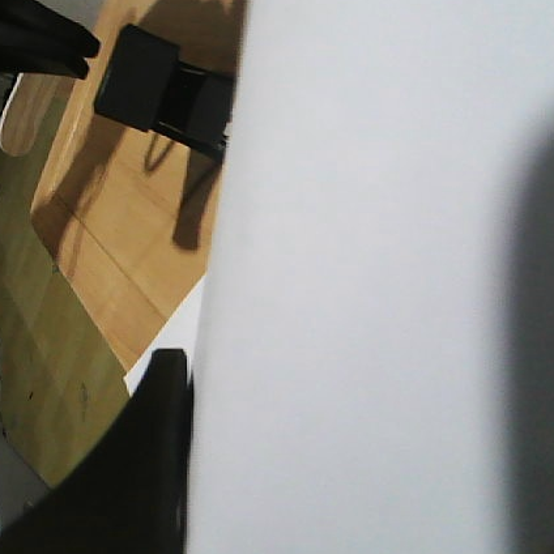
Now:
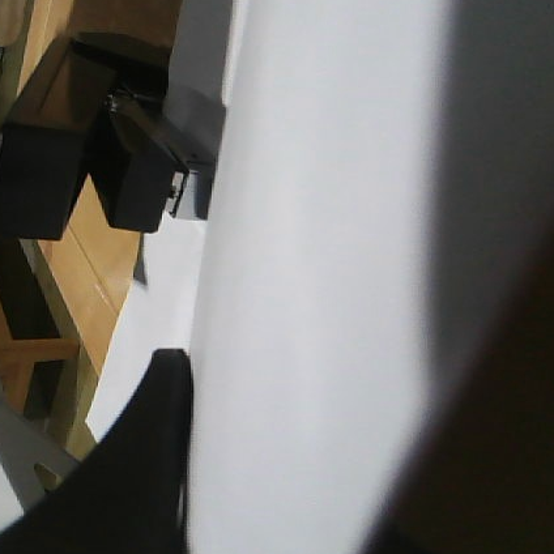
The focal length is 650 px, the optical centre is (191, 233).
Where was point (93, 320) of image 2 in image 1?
[118, 314]
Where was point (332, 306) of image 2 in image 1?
out of view
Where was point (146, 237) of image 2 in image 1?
hidden
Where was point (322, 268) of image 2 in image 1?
out of view
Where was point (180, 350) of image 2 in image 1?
on the gripper
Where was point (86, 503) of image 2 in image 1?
on the gripper
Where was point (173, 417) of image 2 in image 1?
on the gripper
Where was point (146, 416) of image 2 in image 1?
on the gripper
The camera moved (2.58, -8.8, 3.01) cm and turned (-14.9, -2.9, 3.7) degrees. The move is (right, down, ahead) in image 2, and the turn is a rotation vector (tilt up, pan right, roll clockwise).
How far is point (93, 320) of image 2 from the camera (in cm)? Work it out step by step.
Same point in image 1: (118, 314)
Lens distortion: small
Corrected for the turn = (118, 314) rotated by (14.9, 2.9, -3.7) degrees = (151, 148)
Disparity in y = 148 − 320 = -172 px
Pixels from centre = 148 − 233 = -85 px
Depth = (focal length × move down − pixels from centre × move ahead) ÷ disparity = (650 × (-8.8) − (-85) × 3.01) ÷ (-172) = (-5720 − (-255.85)) ÷ (-172) = -5464.15 ÷ (-172) = 31.8 cm
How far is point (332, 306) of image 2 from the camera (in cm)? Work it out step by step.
Same point in image 1: out of view, so can't triangulate
Estimated depth ≈ 6.1 cm
